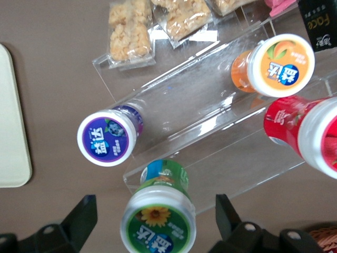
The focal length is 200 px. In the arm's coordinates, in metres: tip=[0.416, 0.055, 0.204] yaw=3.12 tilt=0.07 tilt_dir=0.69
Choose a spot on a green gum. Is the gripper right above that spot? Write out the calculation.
Green gum: pixel (159, 218)
Spot straight below the gripper: (158, 196)
Offset right in the picture ≈ 0.003 m
Offset up in the picture ≈ -0.008 m
Picture right, in the arm's axes = (cos(yaw), sin(yaw)) = (cos(3.12), sin(3.12)) = (-1.000, 0.022)
Picture up, in the arm's axes = (-sin(yaw), cos(yaw)) = (-0.022, -1.000)
Move = offset right * picture right + offset up * picture up = 0.003 * (-1.000, 0.022) + (-0.008) * (-0.022, -1.000) = (-0.003, 0.008) m
Goal = tip + move = (0.416, 0.055) + (-0.003, 0.008) = (0.413, 0.063) m
Length of the move = sqrt((-0.003)^2 + 0.008^2) = 0.009 m
Lined up (within 0.02 m)? 0.009 < 0.02, so yes
